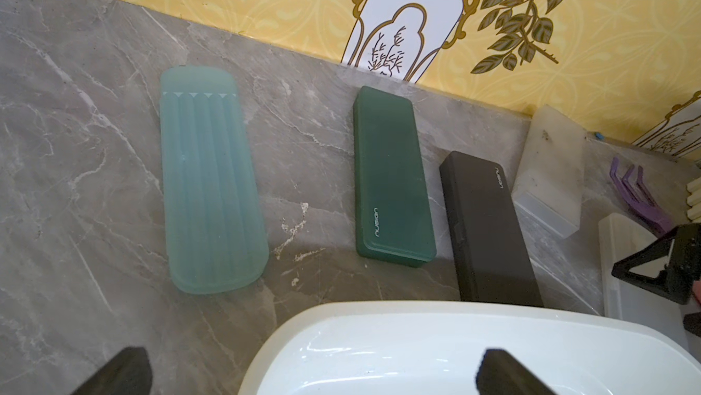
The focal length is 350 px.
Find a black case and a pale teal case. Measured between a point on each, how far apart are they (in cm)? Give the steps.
Black case: at (489, 230), depth ≈ 34.8 cm
Pale teal case: at (210, 181), depth ≈ 31.1 cm
Difference in the image plane ≈ 27.2 cm
Depth difference = 34.8 - 31.1 = 3.7 cm
Total distance = √(difference in the image plane² + depth difference²) = √(27.2² + 3.7²) = 27.5 cm
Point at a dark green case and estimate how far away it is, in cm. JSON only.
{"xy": [392, 179], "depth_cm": 34.9}
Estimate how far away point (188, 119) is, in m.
0.322
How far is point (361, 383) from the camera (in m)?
0.254
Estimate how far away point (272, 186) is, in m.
0.333
